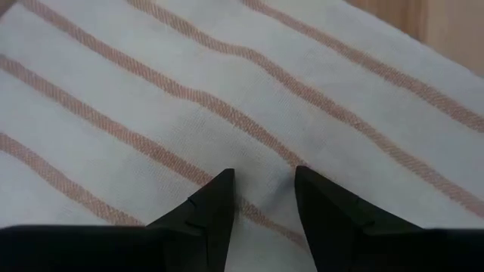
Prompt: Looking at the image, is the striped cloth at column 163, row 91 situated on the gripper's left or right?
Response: Left.

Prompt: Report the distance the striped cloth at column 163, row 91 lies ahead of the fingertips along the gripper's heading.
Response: 2.3 cm.

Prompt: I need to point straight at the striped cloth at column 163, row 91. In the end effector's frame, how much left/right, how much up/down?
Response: 4.9 cm to the left, then 3.7 cm up.

